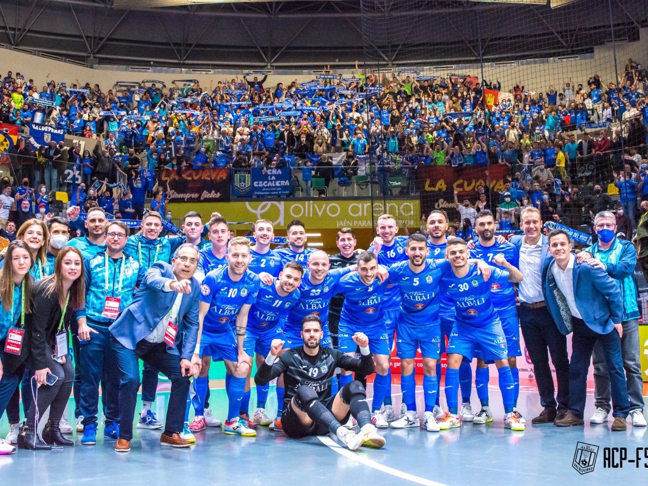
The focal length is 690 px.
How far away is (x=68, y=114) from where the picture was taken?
2496 centimetres

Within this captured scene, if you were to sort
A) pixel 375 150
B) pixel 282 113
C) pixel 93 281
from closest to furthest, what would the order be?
1. pixel 93 281
2. pixel 375 150
3. pixel 282 113

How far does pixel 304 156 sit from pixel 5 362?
16.0m

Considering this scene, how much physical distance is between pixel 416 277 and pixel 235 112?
817 inches

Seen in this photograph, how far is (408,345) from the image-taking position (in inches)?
310

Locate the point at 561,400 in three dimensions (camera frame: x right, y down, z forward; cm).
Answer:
(269, 179, 783)

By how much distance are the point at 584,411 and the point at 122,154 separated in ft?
57.7

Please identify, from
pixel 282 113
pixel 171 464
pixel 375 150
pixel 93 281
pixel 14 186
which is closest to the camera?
pixel 171 464

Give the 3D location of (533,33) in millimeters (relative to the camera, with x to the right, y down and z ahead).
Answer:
(9040, -9013, 29773)

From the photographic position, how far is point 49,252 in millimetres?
7563

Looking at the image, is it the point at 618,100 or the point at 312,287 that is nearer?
the point at 312,287

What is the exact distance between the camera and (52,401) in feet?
21.2

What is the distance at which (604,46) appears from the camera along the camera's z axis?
28.9 meters

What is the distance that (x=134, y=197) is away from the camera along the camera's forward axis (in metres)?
20.7

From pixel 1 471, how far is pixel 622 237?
8.16 meters

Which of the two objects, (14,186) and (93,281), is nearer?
(93,281)

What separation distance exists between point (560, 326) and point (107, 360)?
191 inches

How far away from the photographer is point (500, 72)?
98.3 feet

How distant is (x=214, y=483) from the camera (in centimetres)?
500

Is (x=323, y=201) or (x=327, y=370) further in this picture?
(x=323, y=201)

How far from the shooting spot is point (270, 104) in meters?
26.5

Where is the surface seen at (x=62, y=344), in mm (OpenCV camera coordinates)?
(-2416, 938, 6321)

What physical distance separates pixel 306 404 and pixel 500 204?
1242cm
